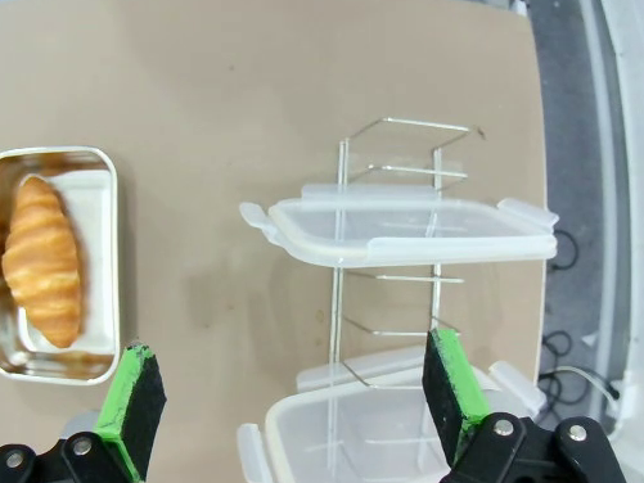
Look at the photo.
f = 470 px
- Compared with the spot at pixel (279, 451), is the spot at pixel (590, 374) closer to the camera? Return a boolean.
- False
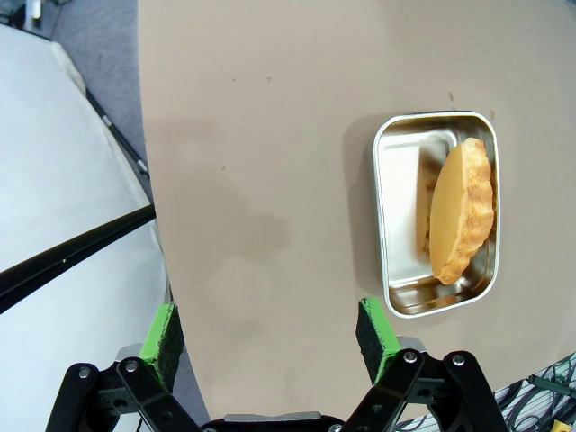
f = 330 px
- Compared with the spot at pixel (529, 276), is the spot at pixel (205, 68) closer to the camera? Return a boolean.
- True
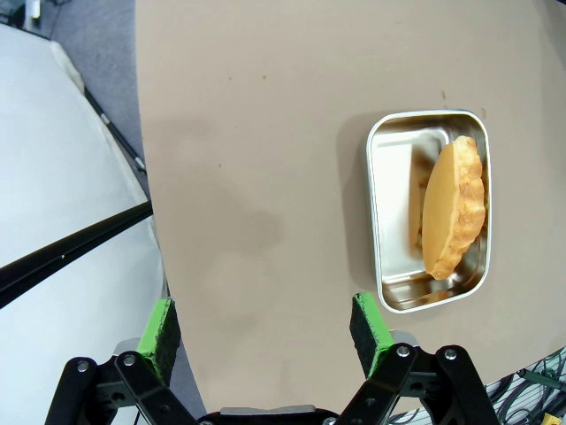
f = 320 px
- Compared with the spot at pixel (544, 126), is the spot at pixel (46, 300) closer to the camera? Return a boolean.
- False
